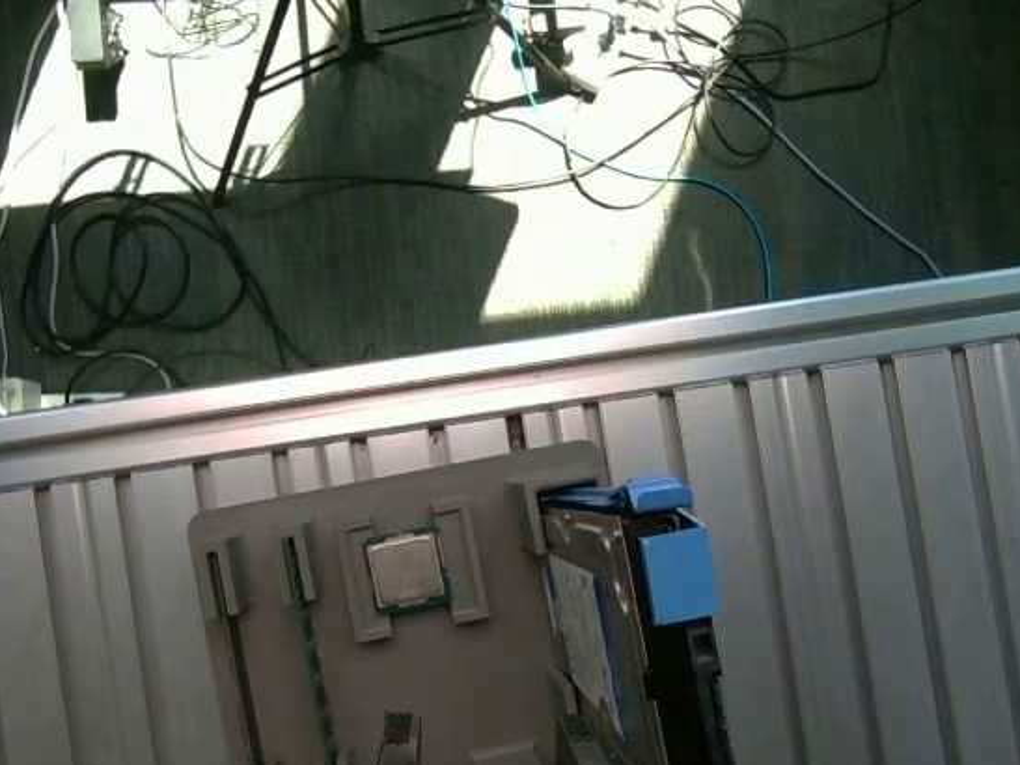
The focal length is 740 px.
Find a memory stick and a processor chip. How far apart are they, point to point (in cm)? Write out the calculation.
Memory stick: pixel (317, 693), depth ≈ 34.9 cm
Processor chip: pixel (403, 570), depth ≈ 35.3 cm
Gap across the image ≈ 7.1 cm
Depth gap = 35.3 − 34.9 = 0.4 cm
Total distance = √(gap across the image² + depth gap²) = √(7.1² + 0.4²) = 7.1 cm
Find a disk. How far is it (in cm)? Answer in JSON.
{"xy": [597, 618], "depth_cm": 26.5}
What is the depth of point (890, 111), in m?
1.25
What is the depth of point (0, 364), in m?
1.20
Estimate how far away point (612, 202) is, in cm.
123.4
